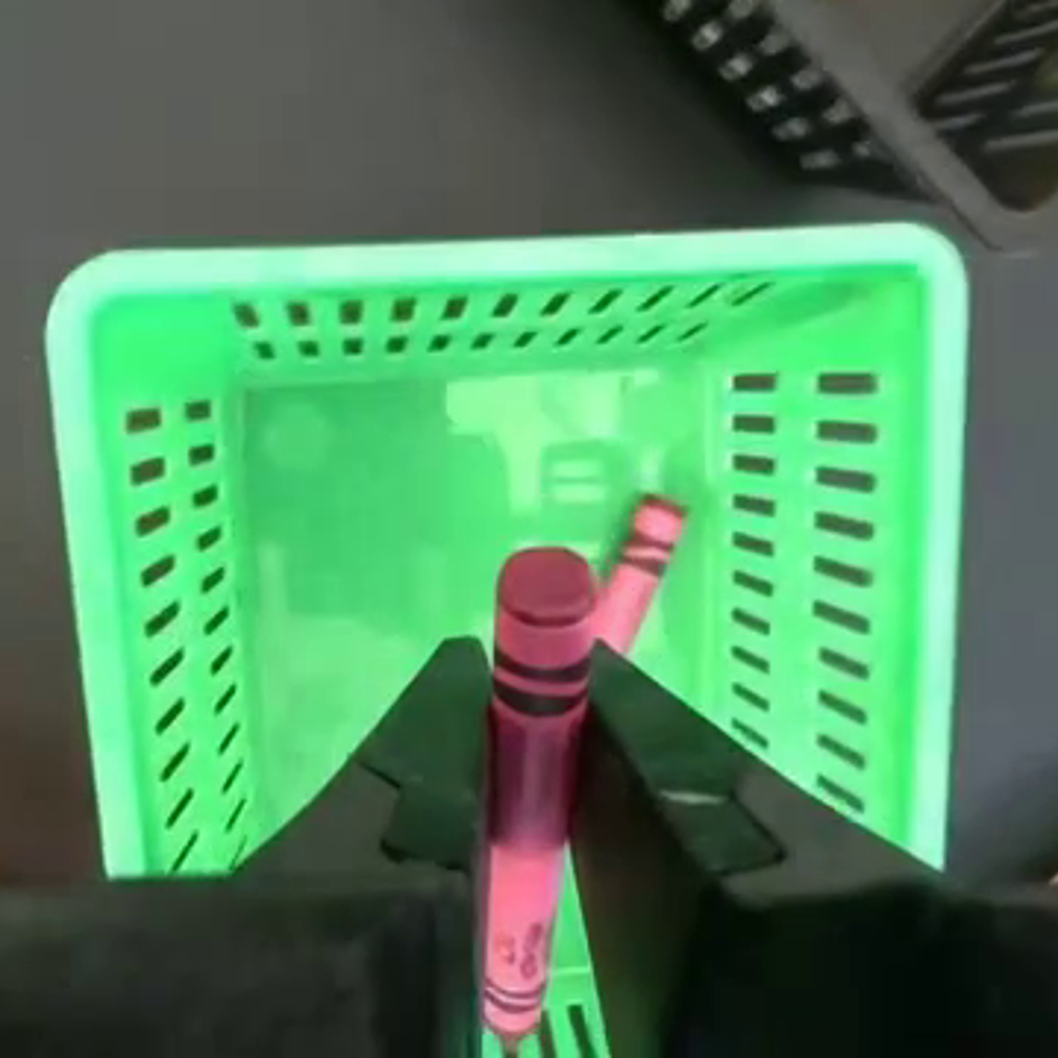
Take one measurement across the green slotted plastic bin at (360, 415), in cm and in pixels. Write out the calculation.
Physical size ≈ 11.1 cm
Opposite edges: (73, 558), (957, 542)
Size in the image = √((957 − 73)² + (558 − 542)²) = 884 px
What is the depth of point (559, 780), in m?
0.091
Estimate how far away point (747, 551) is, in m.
0.166
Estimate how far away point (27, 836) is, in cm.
18.0
